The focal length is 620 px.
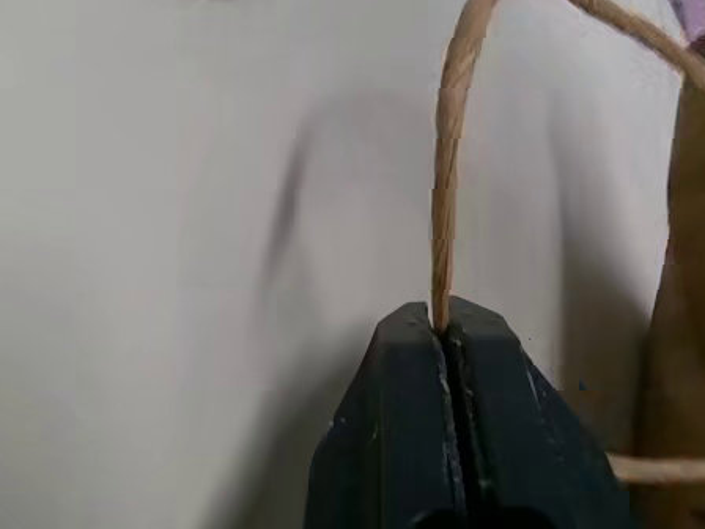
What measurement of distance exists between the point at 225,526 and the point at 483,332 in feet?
0.137

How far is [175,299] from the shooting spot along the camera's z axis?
3.30 inches

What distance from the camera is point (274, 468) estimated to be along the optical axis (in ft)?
0.290

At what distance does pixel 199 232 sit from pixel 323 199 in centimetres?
2.8

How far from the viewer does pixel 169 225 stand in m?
0.086

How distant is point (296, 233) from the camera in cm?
10.4

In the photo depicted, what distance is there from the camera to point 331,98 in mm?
119

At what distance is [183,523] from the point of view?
0.251 feet

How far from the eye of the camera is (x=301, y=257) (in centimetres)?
10.3

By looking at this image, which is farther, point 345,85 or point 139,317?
point 345,85

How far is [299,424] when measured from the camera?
0.308 ft

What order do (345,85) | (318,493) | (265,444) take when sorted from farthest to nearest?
(345,85)
(265,444)
(318,493)

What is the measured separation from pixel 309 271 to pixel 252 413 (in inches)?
1.03

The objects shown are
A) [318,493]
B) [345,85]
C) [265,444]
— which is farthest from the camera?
[345,85]

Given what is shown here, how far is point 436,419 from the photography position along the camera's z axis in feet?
0.214

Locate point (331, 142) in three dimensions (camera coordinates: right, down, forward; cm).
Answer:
(-0.4, -2.3, 11.6)

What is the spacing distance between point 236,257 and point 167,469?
32mm

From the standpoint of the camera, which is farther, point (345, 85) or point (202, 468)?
point (345, 85)

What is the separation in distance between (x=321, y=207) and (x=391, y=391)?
0.049 meters

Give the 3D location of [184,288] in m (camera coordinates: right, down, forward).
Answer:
(-0.023, 0.003, 0.085)

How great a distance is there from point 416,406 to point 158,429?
3.3cm

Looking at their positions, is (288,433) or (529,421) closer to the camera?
(529,421)

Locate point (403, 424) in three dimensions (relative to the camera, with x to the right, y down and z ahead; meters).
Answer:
(0.005, 0.017, 0.064)
